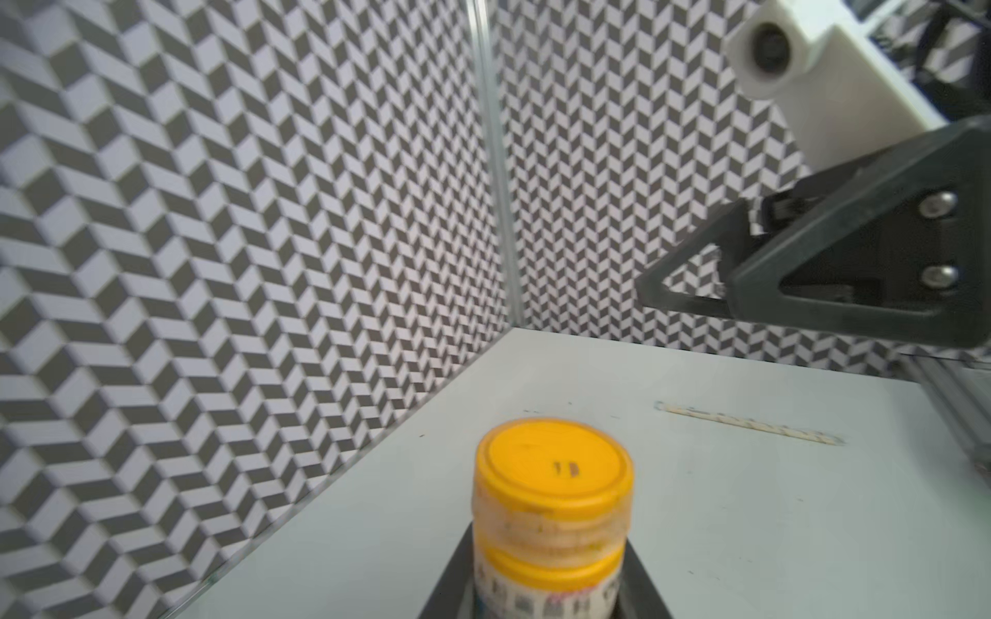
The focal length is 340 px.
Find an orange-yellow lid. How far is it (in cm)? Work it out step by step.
Position in the image: (555, 469)
Opposite edges: (476, 456), (632, 482)
Span in the image = sqrt((632 - 476)**2 + (482 - 456)**2) = 158 px
Actual span ~ 3.2 cm
Depth = focal length * actual span / span in the image = 340 * 3.2 / 158 = 6.9 cm
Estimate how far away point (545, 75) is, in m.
0.60
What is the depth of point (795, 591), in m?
0.29
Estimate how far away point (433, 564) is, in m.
0.34
